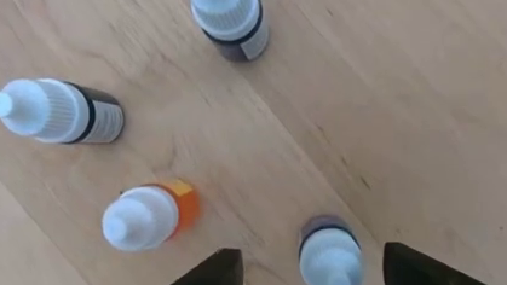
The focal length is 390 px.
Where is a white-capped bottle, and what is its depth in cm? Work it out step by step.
Position in the image: (50, 110)
Endpoints: (50, 142), (62, 81)
Size in pixels = sqrt((62 - 50)^2 + (142 - 81)^2) = 62 px
True size ≈ 1.7 cm
Depth = focal length * true size / size in pixels = 390 * 1.7 / 62 = 10.7 cm
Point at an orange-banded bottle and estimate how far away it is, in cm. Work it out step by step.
Position in the image: (151, 213)
Endpoints: (144, 185), (157, 246)
Size in pixels = sqrt((157 - 144)^2 + (246 - 185)^2) = 62 px
True size ≈ 1.7 cm
Depth = focal length * true size / size in pixels = 390 * 1.7 / 62 = 10.7 cm
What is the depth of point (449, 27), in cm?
12.7
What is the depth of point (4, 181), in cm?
14.1
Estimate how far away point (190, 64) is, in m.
0.13
